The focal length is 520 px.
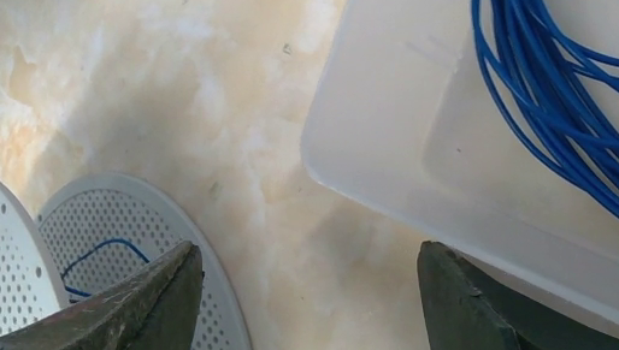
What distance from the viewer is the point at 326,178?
17.6 cm

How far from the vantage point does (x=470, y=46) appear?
5.83 inches

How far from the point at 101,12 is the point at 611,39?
0.230 meters

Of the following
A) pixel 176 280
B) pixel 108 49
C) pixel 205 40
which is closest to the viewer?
pixel 176 280

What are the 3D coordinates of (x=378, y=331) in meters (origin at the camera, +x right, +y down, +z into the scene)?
(0.022, 0.049, 0.162)

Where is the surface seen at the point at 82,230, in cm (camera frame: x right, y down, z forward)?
(-11.3, 2.8, 26.2)

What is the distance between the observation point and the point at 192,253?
0.451 ft

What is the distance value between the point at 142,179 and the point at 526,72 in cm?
17.1

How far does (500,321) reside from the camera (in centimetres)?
8.7

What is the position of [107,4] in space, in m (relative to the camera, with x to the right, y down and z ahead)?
(-0.099, -0.084, 0.259)

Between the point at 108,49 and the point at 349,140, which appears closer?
the point at 349,140

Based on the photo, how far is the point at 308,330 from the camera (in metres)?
0.178

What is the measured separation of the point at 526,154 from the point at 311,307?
0.285 feet

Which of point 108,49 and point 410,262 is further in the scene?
point 108,49

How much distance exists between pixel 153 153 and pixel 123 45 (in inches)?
2.29

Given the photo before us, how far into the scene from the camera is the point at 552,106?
12.6 centimetres

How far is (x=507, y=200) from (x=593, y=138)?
3.0 cm

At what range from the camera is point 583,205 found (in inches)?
5.00

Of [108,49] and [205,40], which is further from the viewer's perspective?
[108,49]

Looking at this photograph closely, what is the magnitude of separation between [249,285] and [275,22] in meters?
0.098

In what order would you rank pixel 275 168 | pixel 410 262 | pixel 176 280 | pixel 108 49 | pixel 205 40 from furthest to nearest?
1. pixel 108 49
2. pixel 205 40
3. pixel 275 168
4. pixel 410 262
5. pixel 176 280

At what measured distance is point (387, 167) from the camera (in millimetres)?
162

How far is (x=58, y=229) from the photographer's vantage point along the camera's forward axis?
27.5 centimetres
